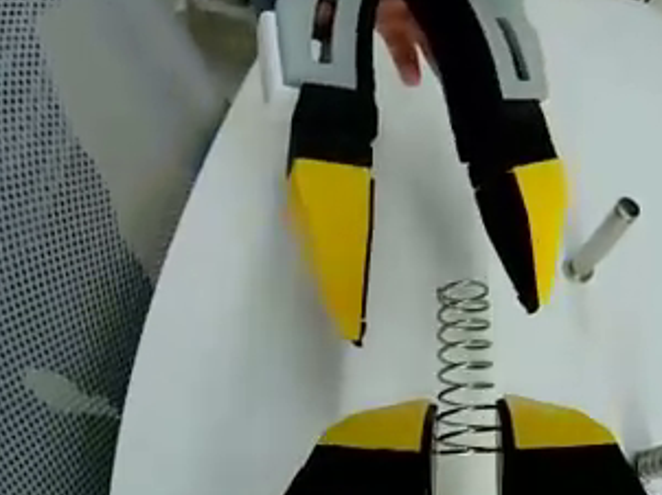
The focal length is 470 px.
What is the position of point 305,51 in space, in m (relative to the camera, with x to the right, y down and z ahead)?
(-0.009, -0.055, 0.124)

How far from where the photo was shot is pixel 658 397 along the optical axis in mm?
175

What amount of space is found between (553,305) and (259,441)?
0.489ft

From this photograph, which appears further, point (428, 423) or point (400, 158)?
point (400, 158)

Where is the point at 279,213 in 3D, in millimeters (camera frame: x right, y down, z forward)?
(-27, -17, 236)

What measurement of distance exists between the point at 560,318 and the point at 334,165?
5.66 inches

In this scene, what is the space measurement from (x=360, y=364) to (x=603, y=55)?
1.075ft

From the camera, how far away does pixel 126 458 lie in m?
0.17

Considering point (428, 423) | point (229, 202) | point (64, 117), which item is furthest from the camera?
point (229, 202)

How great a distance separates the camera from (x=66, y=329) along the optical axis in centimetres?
19.0

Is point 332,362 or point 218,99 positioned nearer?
point 332,362

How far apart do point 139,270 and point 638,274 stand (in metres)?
0.27

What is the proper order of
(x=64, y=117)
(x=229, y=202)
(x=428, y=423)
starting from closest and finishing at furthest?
1. (x=428, y=423)
2. (x=64, y=117)
3. (x=229, y=202)

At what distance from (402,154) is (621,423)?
184 mm

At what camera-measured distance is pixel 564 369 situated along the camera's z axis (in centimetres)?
18.8

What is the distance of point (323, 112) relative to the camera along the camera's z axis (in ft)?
0.41

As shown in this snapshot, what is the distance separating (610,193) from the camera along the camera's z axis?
0.788ft

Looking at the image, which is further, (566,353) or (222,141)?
(222,141)

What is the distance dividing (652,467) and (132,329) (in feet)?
0.82

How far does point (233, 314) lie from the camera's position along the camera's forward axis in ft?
0.68

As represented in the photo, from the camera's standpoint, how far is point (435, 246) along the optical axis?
8.82 inches

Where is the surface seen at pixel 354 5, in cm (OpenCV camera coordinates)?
(0.4, -7.2, 12.7)

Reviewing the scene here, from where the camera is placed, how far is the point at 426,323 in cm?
20.4
